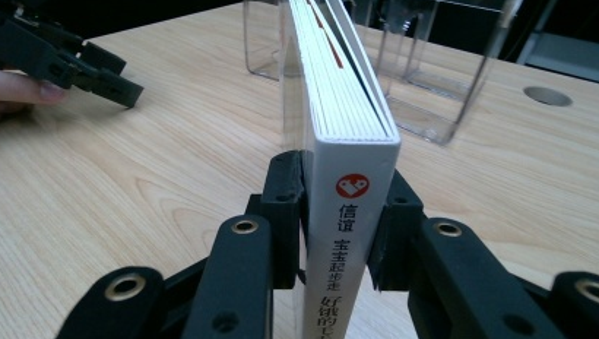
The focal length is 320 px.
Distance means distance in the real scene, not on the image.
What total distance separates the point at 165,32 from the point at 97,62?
0.174m

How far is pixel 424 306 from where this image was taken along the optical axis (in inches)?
2.78

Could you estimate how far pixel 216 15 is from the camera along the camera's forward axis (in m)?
0.563

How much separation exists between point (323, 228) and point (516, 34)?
198.5 cm

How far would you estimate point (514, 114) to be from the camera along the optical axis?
32.7 centimetres

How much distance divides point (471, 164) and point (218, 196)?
204mm

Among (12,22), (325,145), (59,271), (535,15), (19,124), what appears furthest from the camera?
(535,15)

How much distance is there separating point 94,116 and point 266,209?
11.67 inches

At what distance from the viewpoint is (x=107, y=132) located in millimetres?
280

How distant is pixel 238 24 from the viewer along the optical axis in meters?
0.528

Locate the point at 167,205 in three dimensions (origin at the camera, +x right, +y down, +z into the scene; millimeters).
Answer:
(-90, 24, 216)

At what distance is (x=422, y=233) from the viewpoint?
0.071 metres

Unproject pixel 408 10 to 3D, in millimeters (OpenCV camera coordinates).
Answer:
(98, -143, 283)

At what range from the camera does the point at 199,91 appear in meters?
0.342

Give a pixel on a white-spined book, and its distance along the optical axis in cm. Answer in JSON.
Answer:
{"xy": [351, 190], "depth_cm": 6.8}

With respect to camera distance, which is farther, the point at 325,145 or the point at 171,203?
the point at 171,203

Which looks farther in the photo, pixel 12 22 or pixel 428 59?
pixel 428 59

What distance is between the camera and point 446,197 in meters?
0.229

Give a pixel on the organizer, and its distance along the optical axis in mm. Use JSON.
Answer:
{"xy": [433, 59], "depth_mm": 440}
